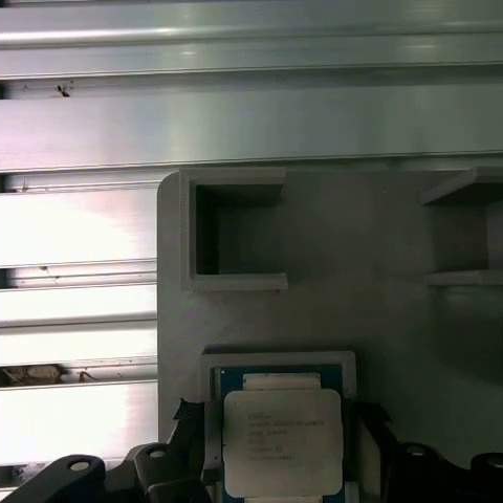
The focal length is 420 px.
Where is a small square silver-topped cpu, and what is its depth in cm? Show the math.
Position in the image: (281, 434)
Endpoints: (224, 445), (342, 440)
Size in pixels = sqrt((342 - 224)**2 + (445 - 440)**2) = 118 px
True size ~ 4.3 cm
Distance from the camera = focal length * true size / size in pixels = 420 * 4.3 / 118 = 15.3 cm
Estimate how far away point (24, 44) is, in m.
0.175
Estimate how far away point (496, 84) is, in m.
0.182
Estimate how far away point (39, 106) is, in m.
0.172
